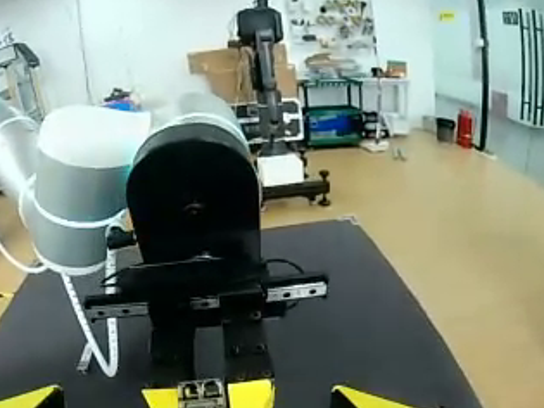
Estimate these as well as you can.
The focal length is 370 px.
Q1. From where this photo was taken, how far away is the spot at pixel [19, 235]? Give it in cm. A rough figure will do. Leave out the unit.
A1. 256

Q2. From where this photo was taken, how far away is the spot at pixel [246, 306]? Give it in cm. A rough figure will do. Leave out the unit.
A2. 19

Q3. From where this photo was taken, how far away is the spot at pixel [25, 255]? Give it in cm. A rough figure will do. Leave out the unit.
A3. 225

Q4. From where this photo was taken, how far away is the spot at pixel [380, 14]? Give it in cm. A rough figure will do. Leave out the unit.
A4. 388

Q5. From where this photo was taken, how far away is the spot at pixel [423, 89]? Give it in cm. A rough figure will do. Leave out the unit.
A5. 436

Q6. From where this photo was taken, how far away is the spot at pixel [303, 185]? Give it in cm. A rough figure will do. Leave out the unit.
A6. 248

